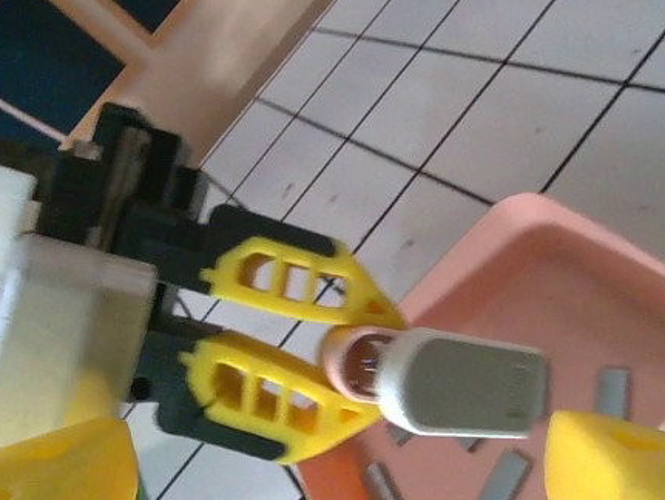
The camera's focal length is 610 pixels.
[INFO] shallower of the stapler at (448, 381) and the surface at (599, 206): stapler at (448, 381)
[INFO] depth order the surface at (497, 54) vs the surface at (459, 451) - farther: surface at (497, 54)
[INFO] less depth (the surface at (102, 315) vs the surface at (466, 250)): surface at (102, 315)
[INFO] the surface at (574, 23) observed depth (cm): 41
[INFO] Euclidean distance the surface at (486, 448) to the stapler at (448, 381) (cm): 15
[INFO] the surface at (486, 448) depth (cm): 29
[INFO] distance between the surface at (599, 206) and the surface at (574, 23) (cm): 16
